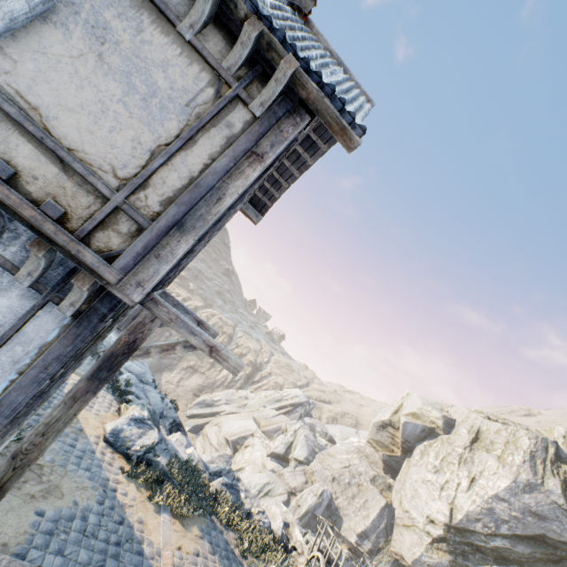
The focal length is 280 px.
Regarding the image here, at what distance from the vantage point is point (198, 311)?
60.0 metres

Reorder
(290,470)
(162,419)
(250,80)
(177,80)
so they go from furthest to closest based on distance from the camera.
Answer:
1. (290,470)
2. (162,419)
3. (250,80)
4. (177,80)

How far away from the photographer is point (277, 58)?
3.10 m

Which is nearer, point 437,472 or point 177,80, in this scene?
point 177,80

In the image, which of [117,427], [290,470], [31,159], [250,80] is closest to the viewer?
[31,159]

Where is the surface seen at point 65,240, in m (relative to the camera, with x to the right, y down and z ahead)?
(-2.01, -0.40, 2.61)

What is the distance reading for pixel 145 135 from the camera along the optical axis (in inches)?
114

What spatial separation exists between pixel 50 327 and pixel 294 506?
28.8m

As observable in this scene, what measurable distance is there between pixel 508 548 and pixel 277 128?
1162 inches

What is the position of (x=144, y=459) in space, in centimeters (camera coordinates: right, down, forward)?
(-384, 487, 785)

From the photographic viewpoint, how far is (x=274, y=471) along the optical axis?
28844mm

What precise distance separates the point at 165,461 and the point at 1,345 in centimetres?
685

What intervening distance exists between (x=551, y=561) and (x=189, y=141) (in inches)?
1243

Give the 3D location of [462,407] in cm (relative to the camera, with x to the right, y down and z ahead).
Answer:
(1897, 1317, 2998)

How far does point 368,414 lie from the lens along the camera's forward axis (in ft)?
209

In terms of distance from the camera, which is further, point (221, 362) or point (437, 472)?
point (437, 472)

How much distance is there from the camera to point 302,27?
497 cm

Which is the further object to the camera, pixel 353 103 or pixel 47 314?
pixel 353 103

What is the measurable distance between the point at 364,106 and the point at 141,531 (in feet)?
32.2

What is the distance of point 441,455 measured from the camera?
25.6 m

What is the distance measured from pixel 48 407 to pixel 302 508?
24651 millimetres

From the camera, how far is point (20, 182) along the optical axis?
2.54 meters

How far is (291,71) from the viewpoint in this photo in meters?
2.97
